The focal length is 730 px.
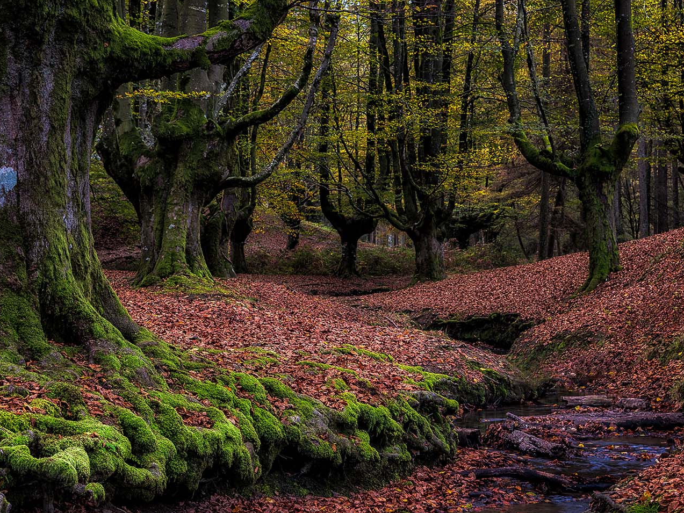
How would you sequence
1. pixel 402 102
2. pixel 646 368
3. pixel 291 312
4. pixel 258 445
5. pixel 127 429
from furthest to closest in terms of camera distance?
pixel 402 102
pixel 291 312
pixel 646 368
pixel 258 445
pixel 127 429

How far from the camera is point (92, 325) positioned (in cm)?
719

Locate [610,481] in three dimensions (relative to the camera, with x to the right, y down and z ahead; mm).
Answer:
(2917, 2457, 8268)

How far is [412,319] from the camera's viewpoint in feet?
65.5

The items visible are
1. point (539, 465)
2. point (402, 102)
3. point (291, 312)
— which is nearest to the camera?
point (539, 465)

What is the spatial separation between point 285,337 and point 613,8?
58.6ft

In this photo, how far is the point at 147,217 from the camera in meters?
17.3

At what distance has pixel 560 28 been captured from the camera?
25296 millimetres

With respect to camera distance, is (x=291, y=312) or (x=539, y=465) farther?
(x=291, y=312)

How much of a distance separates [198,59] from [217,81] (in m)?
9.76

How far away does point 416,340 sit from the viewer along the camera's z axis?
1405 cm

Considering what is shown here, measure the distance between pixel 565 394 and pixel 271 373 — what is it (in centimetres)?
620

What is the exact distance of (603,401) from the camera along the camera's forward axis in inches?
457

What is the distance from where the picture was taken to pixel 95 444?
550 centimetres

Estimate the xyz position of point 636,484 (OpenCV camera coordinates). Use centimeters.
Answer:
(243, 189, 628)

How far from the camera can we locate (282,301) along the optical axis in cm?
1775

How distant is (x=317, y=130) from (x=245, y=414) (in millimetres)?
23069

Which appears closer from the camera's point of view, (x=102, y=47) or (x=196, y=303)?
(x=102, y=47)

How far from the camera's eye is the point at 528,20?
2550 centimetres

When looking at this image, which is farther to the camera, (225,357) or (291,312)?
(291,312)

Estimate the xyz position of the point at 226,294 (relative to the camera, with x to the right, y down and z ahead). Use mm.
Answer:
(-2378, 769, 14837)

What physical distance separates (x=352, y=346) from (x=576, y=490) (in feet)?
14.4

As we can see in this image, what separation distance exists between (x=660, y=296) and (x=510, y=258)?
18495mm
